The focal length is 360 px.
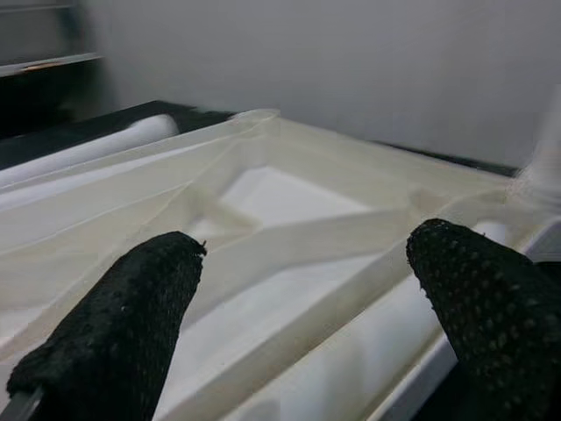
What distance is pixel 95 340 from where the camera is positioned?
5.5 cm

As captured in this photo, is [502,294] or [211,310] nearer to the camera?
[502,294]

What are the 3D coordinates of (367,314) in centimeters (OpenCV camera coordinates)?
(4.0, 4.9, 16.4)

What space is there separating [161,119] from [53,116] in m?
0.566

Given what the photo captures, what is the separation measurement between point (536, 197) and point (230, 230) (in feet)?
0.701

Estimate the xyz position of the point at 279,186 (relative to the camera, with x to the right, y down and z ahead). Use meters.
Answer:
(-0.003, -0.021, 0.344)

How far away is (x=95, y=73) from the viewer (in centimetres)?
85.0

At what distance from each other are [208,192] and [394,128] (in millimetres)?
274

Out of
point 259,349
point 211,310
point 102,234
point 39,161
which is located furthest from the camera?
point 39,161

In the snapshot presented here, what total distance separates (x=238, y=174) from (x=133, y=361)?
311mm

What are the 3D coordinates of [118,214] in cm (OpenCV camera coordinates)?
(-13.8, 0.5, 30.0)

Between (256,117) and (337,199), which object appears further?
(256,117)

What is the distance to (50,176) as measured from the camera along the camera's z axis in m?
0.327

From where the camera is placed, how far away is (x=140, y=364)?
0.063 metres

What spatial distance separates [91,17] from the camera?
2.595 feet

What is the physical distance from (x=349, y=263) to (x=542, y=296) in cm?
16.4

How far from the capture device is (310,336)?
0.169 meters

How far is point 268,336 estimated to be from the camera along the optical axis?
0.561 ft

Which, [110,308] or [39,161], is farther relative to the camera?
[39,161]

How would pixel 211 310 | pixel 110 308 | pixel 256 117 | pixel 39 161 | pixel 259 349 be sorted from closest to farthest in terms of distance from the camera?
pixel 110 308
pixel 259 349
pixel 211 310
pixel 39 161
pixel 256 117

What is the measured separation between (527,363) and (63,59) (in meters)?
0.956

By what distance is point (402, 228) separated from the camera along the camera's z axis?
9.62 inches

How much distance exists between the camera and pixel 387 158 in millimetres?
326
